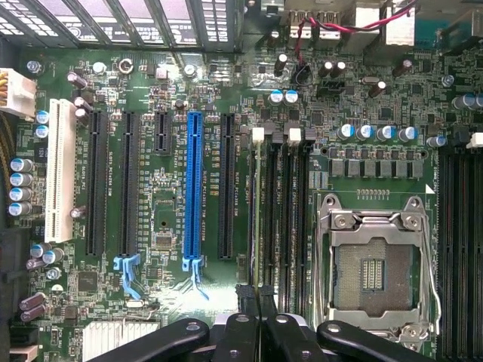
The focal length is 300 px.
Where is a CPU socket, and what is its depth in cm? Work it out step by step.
Position in the image: (373, 263)
Edges: (312, 270), (433, 274)
Size in the image = sqrt((433 - 312)^2 + (274 - 270)^2) = 121 px
Physical size ≈ 7.8 cm
Depth = focal length * physical size / size in the image = 300 * 7.8 / 121 = 19.3 cm
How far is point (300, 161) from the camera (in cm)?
19.1
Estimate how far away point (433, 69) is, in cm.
19.9
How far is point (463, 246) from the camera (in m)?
0.193
